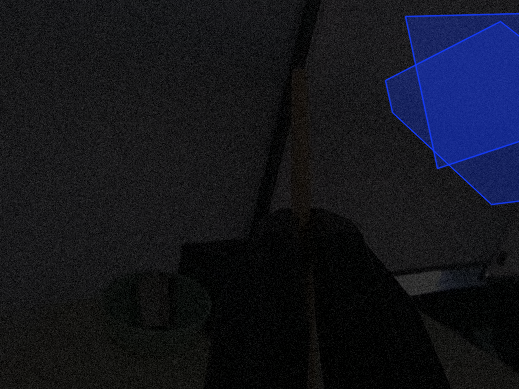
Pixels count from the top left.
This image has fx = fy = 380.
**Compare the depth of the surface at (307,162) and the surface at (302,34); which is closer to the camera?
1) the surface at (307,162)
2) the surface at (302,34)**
1) the surface at (307,162)

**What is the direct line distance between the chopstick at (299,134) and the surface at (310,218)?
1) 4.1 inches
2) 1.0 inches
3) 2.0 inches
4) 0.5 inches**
2) 1.0 inches

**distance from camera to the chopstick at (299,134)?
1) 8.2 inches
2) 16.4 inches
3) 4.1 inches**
3) 4.1 inches

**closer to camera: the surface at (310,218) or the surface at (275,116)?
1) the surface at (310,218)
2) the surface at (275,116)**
1) the surface at (310,218)

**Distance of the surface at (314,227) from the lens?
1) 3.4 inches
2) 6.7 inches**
1) 3.4 inches

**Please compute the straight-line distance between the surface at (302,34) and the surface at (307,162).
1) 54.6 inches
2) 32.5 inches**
2) 32.5 inches

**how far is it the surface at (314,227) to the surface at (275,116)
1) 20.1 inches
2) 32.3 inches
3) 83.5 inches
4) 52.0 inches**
2) 32.3 inches

